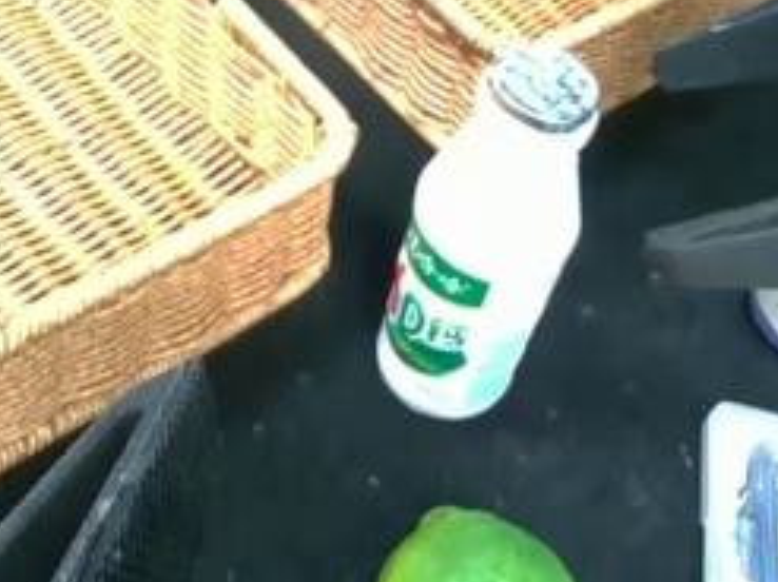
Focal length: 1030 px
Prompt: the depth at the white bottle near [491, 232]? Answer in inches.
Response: Around 11.7 in.

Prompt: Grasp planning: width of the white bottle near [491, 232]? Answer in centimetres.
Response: Best guess: 4.6 cm.

